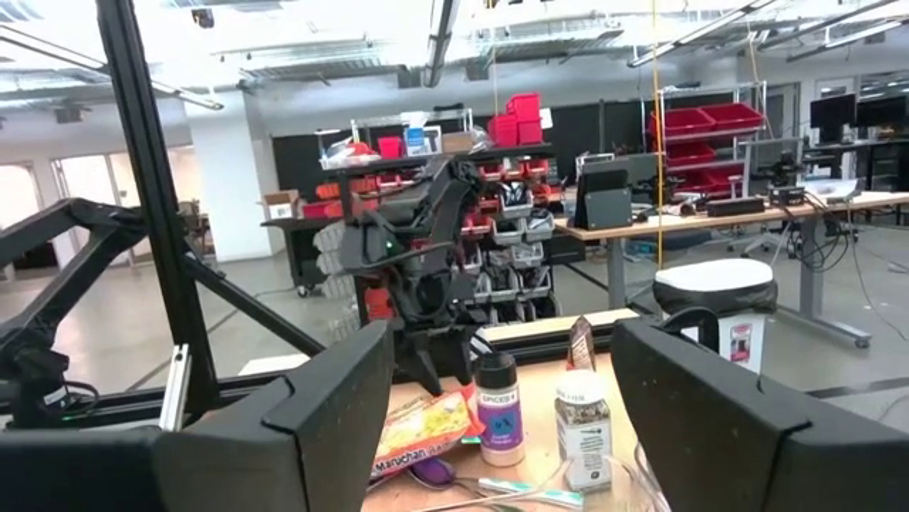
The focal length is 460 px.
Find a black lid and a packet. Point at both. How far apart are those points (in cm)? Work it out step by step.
Black lid: at (497, 369), depth ≈ 46.8 cm
Packet: at (428, 425), depth ≈ 50.3 cm
Offset across the image ≈ 10.2 cm
Depth offset = 50.3 - 46.8 = 3.5 cm
Total distance = √(offset across the image² + depth offset²) = √(10.2² + 3.5²) = 10.8 cm
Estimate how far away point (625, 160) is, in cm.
238.7
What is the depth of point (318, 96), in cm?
508.6
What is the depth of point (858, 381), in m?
2.05
